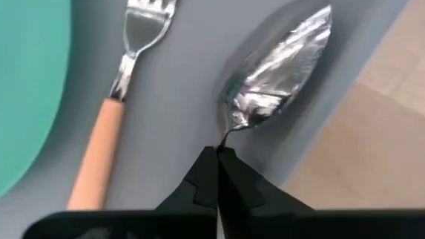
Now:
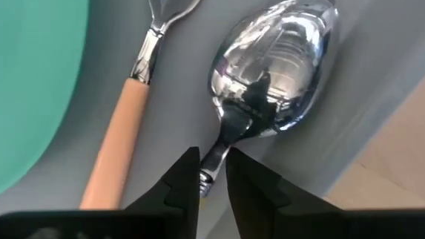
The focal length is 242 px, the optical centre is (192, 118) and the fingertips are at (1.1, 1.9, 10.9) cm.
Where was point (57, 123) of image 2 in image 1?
[45, 134]
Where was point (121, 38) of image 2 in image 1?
[99, 66]
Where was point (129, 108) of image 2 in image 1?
[108, 123]
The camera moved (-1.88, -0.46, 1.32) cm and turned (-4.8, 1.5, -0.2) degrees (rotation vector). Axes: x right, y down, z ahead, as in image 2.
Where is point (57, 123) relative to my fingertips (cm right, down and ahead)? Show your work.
In image 1: (45, 134)
Lens distortion: small
With the camera's turn undone = (45, 134) rotated by (4.8, -1.5, 0.2) degrees = (36, 113)
Disparity in x = 36 − 57 = -21 px
Pixels from centre = 36 − 192 = -156 px
Depth = (focal length × move right − pixels from centre × move ahead) / disparity = (242 × (-1.88) − (-156) × 1.32) / (-21) = (-454.96 − (-205.92)) / (-21) = -249.04 / (-21) = 11.9 cm
Right of the camera = (x − centre x) × depth / focal length = (57 − 192) × 11.9 / 242 = -6.6 cm
Down from the camera = (y − centre y) × depth / focal length = (123 − 118) × 11.9 / 242 = 0.2 cm
Offset = (right, down, depth) − fingertips = (-6.6, 0.2, 11.9) − (1.1, 1.9, 10.9) = (-7.7, -1.7, 1.0) cm
Between the fingers? no
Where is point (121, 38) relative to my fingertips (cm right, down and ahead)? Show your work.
In image 1: (99, 66)
Lens distortion: small
With the camera's turn undone = (99, 66) rotated by (4.8, -1.5, 0.2) degrees = (90, 43)
Disparity in x = 90 − 121 = -31 px
Pixels from centre = 90 − 192 = -102 px
Depth = (focal length × move right − pixels from centre × move ahead) / disparity = (242 × (-1.88) − (-102) × 1.32) / (-31) = (-454.96 − (-134.64)) / (-31) = -320.32 / (-31) = 10.3 cm
Right of the camera = (x − centre x) × depth / focal length = (121 − 192) × 10.3 / 242 = -3.0 cm
Down from the camera = (y − centre y) × depth / focal length = (38 − 118) × 10.3 / 242 = -3.4 cm
Offset = (right, down, depth) − fingertips = (-3.0, -3.4, 10.3) − (1.1, 1.9, 10.9) = (-4.1, -5.3, -0.6) cm
Between the fingers? no
